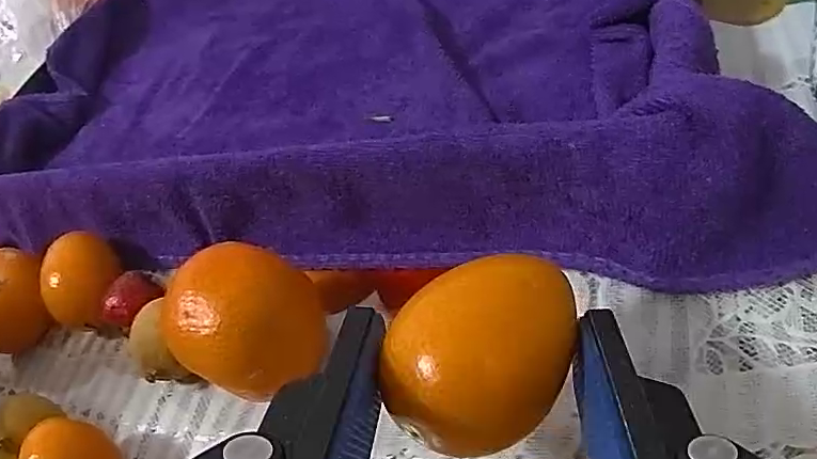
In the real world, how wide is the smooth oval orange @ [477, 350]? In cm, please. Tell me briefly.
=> 3.3 cm, roughly.
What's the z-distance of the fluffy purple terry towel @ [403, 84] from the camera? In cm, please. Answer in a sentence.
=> The camera is 24.3 cm from the fluffy purple terry towel @ [403, 84].
